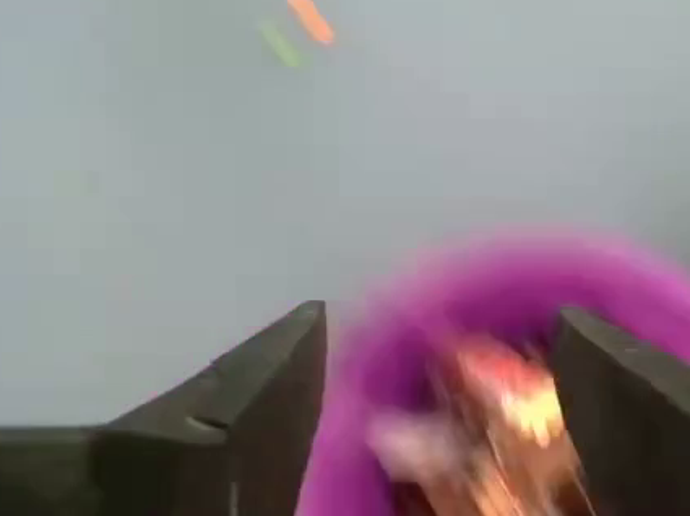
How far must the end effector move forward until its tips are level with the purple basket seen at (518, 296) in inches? About 4.4 inches, forward only.
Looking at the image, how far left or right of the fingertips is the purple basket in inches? That's 1.7 inches to the right.
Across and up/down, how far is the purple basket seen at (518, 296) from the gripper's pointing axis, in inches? You'd move 1.7 inches to the right and 2.1 inches down.
